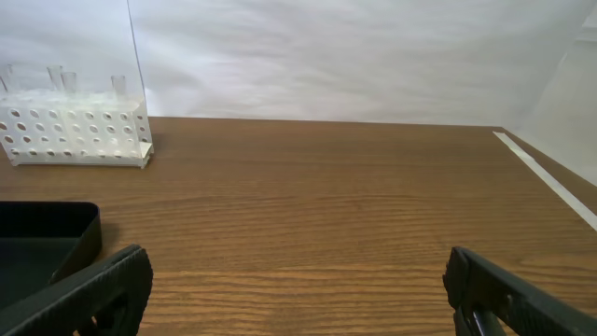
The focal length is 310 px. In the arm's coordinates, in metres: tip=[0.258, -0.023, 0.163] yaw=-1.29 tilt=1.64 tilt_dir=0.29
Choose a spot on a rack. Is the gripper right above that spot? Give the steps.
Rack: pixel (77, 129)
Where the gripper would land: below the image
Gap right in the image ≈ -0.316 m
Gap up in the image ≈ 0.296 m
Image right, in the arm's axes = (cos(yaw), sin(yaw)) = (cos(-1.29), sin(-1.29)) = (0.277, -0.961)
Image up, in the arm's axes = (-sin(yaw), cos(yaw)) = (0.961, 0.277)
Move = gap right · image right + gap up · image up = -0.316 · (0.277, -0.961) + 0.296 · (0.961, 0.277) = (0.197, 0.386) m
New position = tip + move = (0.258, -0.023) + (0.197, 0.386) = (0.455, 0.363) m
Length of the move = √(0.197² + 0.386²) = 0.433 m
Lined up (within 0.02 m)? 0.433 ≥ 0.02, so no
